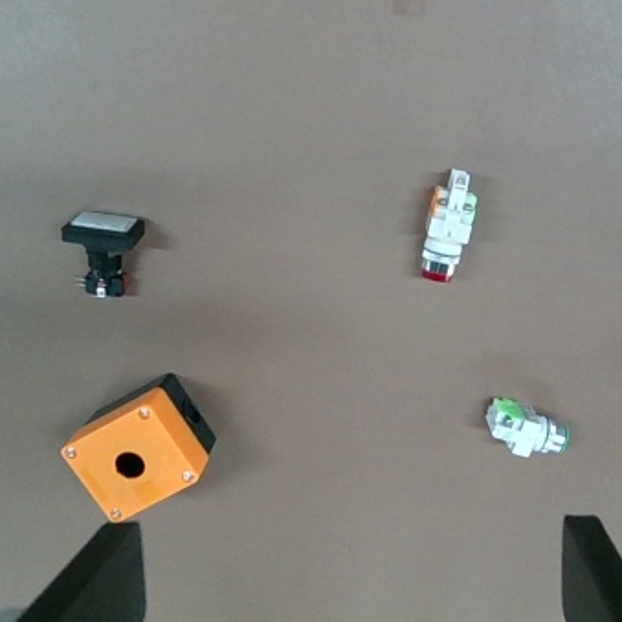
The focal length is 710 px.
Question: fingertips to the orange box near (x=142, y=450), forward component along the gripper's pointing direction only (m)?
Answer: 0.343 meters ahead.

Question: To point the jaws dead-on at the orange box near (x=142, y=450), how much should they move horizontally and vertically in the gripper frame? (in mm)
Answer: Move the gripper 179 millimeters left and 102 millimeters down.

